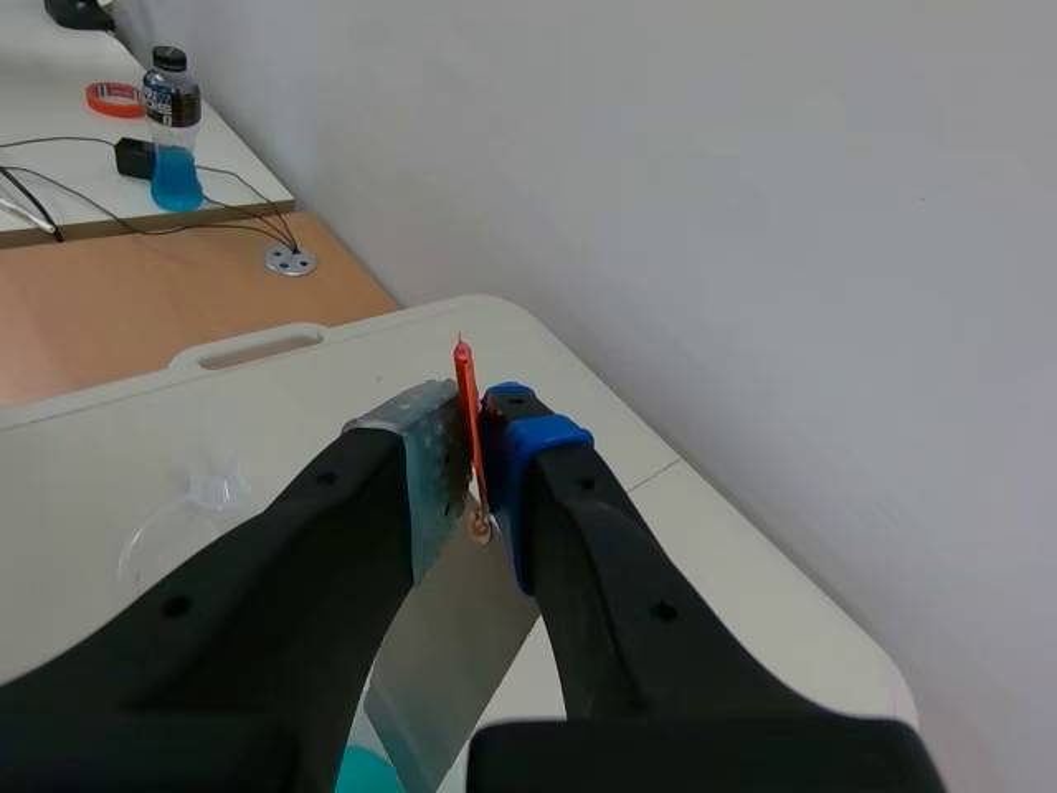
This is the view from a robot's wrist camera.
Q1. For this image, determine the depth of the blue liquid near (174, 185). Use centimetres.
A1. roughly 95.3 centimetres

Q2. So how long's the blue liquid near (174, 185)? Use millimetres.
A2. roughly 90 millimetres

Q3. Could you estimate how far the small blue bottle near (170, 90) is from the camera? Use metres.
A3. roughly 0.846 metres

